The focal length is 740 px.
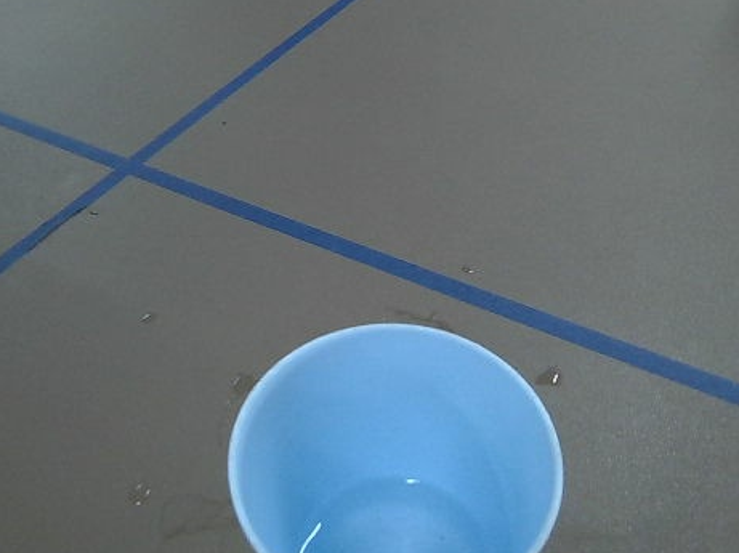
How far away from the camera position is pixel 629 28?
1.552 feet

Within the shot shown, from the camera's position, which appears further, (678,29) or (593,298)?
(678,29)

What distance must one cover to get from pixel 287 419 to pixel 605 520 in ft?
0.379

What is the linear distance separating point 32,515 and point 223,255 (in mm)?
139

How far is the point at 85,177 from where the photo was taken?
1.269ft

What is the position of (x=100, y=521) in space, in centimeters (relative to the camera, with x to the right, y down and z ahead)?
(-9.2, 8.4, 24.5)

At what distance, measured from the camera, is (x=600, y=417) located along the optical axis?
27.1 centimetres

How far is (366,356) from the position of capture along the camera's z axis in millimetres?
201

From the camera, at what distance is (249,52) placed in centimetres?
47.4

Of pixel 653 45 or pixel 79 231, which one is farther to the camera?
pixel 653 45

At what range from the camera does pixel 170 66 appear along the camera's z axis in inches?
18.33

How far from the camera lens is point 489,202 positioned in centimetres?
35.9

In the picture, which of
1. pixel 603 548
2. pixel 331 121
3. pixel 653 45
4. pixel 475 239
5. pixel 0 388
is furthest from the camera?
pixel 653 45

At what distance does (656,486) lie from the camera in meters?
0.250

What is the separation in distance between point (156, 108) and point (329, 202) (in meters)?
0.140

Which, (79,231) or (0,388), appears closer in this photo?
(0,388)

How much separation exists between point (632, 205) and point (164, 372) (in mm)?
225

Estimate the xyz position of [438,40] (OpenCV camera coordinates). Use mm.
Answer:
(43, -147, 473)

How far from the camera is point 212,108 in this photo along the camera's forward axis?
429mm

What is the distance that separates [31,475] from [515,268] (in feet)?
0.694

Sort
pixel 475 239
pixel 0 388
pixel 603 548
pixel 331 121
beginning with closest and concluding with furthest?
pixel 603 548, pixel 0 388, pixel 475 239, pixel 331 121

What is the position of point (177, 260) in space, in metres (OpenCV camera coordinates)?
(-0.089, -0.007, 0.338)

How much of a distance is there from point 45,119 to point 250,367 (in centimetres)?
23.5
